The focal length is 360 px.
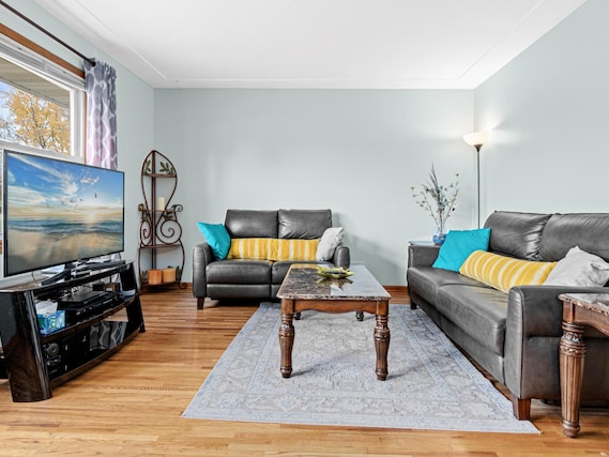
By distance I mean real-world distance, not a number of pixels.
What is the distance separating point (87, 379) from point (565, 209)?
140 inches

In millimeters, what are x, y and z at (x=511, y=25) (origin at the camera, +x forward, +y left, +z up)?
(2929, -1703, 1675)

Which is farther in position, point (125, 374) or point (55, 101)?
point (55, 101)

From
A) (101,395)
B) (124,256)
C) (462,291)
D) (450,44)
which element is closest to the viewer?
(101,395)

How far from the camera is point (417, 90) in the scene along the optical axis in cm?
445

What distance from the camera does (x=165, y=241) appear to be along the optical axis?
4.65m

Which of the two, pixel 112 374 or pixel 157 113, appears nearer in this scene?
pixel 112 374

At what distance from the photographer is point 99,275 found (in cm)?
245

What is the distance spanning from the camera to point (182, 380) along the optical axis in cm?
209

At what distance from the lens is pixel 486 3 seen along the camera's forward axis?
8.63ft

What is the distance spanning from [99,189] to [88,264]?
1.78 ft

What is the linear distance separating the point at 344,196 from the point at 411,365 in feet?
8.56

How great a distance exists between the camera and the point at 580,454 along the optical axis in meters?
1.42

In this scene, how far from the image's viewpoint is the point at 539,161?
3111 mm

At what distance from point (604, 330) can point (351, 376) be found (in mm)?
1250

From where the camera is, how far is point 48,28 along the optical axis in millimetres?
2931

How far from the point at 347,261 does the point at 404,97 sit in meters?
2.27

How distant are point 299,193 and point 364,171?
2.82 ft

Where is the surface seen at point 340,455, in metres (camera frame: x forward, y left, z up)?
(1.44, -0.15, -0.90)

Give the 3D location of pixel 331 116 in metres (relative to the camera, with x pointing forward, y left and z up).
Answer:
(4.51, -0.34, 1.40)

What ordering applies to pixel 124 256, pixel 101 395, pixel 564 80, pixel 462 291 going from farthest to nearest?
pixel 124 256 > pixel 564 80 > pixel 462 291 > pixel 101 395

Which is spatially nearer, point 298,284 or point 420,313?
point 298,284

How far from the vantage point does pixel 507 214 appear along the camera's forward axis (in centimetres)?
312
